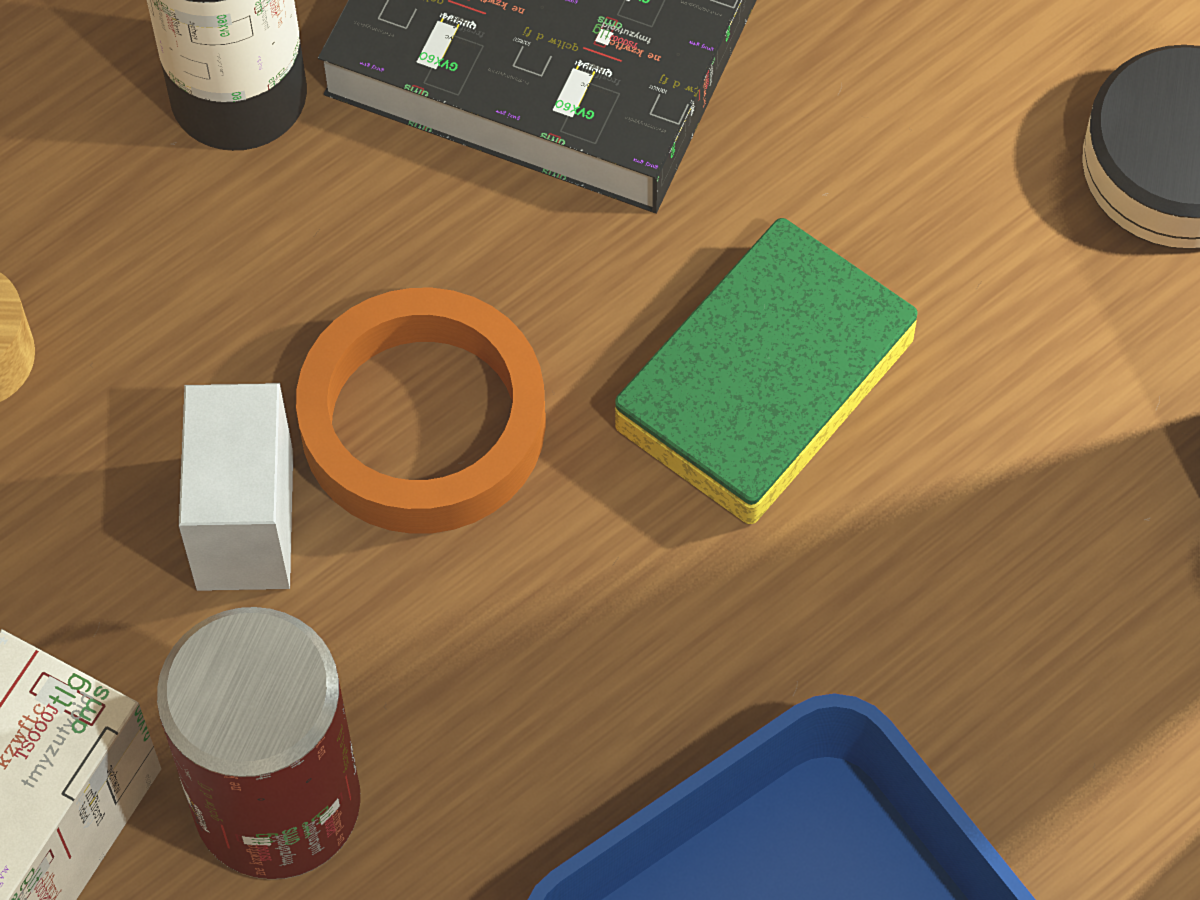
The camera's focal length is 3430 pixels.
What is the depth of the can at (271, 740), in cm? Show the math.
Actual span ≈ 6.4 cm
Opposite edges: (174, 760), (347, 726)
Apparent span = √((347 - 174)² + (760 - 726)²) = 176 px
Depth = focal length · actual span / apparent span = 3430 · 6.4 / 176 = 124.7 cm
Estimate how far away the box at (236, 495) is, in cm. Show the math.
Actual span ≈ 8.6 cm
Opposite edges: (236, 384), (236, 589)
Apparent span = 589 - 384 = 205 px
Depth = focal length · actual span / apparent span = 3430 · 8.6 / 205 = 143.9 cm
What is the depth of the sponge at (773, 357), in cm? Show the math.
Actual span ≈ 11.6 cm
Opposite edges: (675, 472), (853, 266)
Apparent span = √((853 - 675)² + (472 - 266)²) = 272 px
Depth = focal length · actual span / apparent span = 3430 · 11.6 / 272 = 146.3 cm
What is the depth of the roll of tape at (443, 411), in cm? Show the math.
Actual span ≈ 10.1 cm
Opposite edges: (297, 411), (544, 411)
Apparent span = 544 - 297 = 247 px
Depth = focal length · actual span / apparent span = 3430 · 10.1 / 247 = 140.3 cm
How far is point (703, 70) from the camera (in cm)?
146.2
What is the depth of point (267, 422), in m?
1.35
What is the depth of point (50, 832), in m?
1.27
